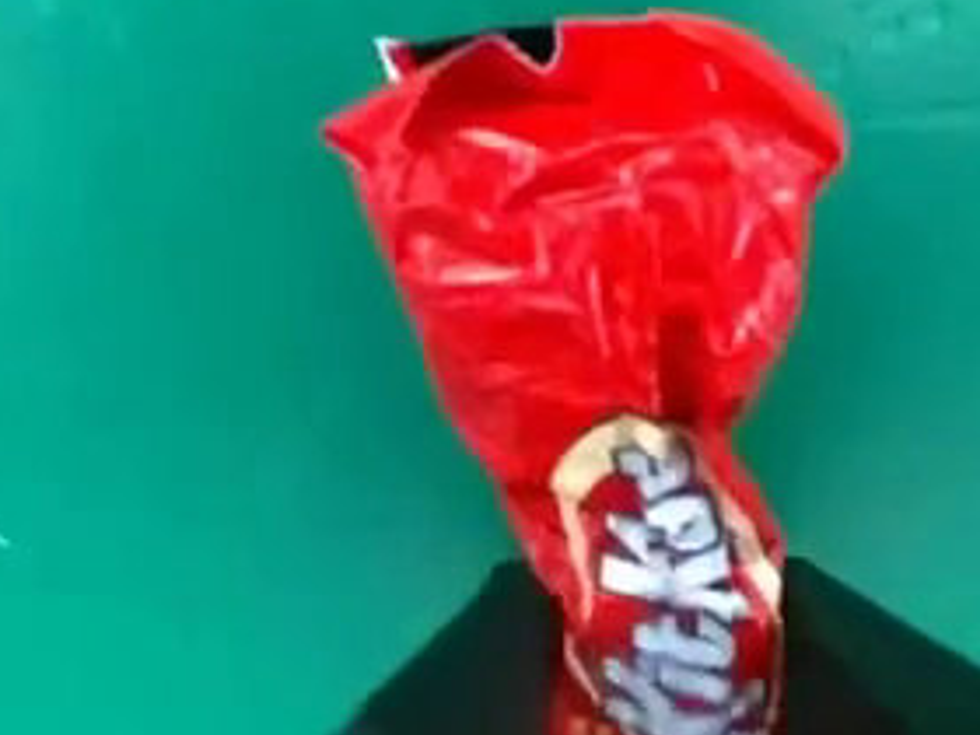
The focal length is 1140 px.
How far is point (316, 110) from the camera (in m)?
0.096
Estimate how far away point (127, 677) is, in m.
0.124
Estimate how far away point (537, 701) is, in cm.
8.2
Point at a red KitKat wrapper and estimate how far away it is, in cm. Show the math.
Location: (593, 159)
Edge pixels: (551, 24), (769, 730)
Apparent size = √((769 − 551)² + (730 − 24)²) = 739 px
Actual size ≈ 5.6 cm
Distance from the camera = focal length × actual size / apparent size = 1140 × 5.6 / 739 = 8.6 cm
